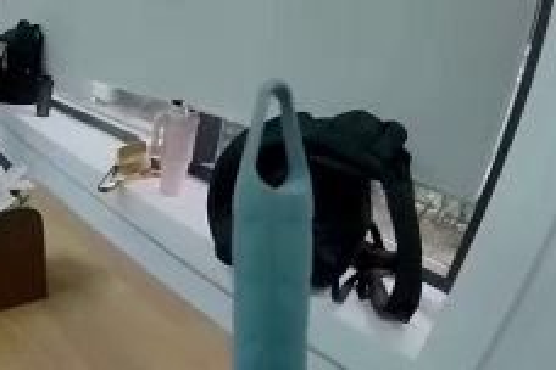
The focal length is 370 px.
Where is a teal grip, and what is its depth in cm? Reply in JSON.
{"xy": [271, 234], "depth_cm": 9.0}
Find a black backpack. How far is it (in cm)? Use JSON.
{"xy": [352, 149], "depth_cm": 58.1}
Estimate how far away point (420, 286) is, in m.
0.614
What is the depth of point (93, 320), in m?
0.404
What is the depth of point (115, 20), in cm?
128.9
